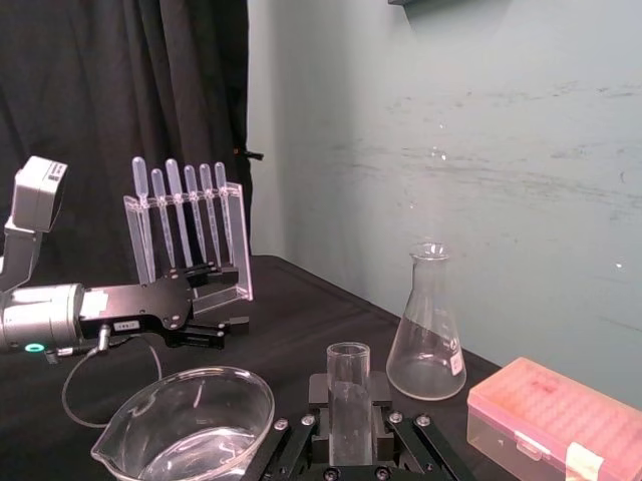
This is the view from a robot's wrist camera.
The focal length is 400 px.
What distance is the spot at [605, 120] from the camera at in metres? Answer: 0.546 meters
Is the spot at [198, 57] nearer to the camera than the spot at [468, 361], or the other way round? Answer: The spot at [468, 361]
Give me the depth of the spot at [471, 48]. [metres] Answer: 0.685 meters
